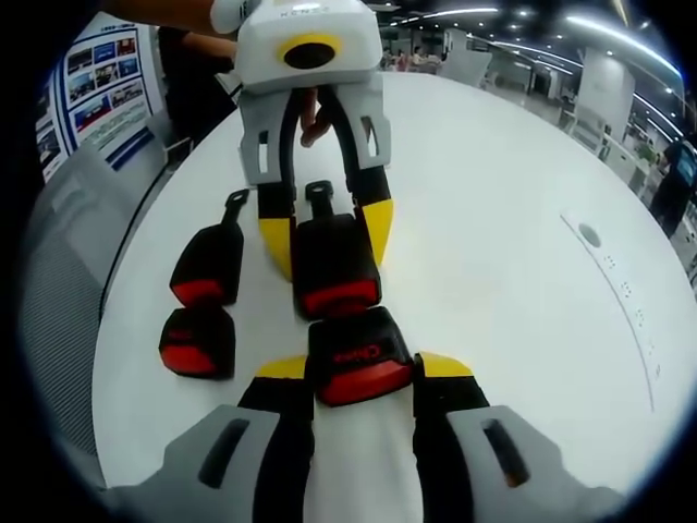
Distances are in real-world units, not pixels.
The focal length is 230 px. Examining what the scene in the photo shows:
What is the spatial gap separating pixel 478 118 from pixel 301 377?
624 mm

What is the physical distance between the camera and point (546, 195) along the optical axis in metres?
0.236

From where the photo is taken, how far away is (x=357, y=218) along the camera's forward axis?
0.157 metres

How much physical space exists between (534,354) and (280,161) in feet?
0.702

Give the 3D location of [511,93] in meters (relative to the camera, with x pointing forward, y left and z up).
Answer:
(3.144, -3.389, 3.568)

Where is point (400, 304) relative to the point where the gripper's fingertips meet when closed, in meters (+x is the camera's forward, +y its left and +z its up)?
(0.025, -0.026, 0.030)

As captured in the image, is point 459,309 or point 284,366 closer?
point 284,366

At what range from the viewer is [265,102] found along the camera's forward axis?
0.107 metres

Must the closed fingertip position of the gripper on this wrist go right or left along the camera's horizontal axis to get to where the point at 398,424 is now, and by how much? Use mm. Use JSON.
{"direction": "right", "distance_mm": 19}

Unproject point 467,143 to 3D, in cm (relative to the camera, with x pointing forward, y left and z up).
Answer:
(32.8, -19.4, 19.7)

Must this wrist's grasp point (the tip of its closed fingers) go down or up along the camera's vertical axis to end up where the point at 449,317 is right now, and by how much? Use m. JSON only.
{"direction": "up", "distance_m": 0.022}

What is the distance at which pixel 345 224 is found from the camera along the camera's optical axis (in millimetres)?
159

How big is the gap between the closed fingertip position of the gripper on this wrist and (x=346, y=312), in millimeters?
32

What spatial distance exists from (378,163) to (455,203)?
0.120 metres

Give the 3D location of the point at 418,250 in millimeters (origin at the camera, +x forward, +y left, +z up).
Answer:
(180, -51, 6)

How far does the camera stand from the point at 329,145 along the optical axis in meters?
0.321

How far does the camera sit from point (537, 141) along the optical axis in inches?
15.37

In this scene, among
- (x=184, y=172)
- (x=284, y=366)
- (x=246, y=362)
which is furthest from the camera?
(x=184, y=172)

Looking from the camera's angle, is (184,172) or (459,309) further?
(184,172)

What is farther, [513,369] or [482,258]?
[482,258]

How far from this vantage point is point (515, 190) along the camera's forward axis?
240 mm

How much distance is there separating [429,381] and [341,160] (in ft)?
0.912

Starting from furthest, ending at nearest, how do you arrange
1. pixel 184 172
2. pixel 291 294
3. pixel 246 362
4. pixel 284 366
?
pixel 184 172 → pixel 291 294 → pixel 246 362 → pixel 284 366

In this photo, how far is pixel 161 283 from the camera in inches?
6.59

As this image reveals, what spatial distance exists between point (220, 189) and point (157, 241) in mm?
114

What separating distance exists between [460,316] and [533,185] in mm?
262

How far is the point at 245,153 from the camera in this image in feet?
0.400
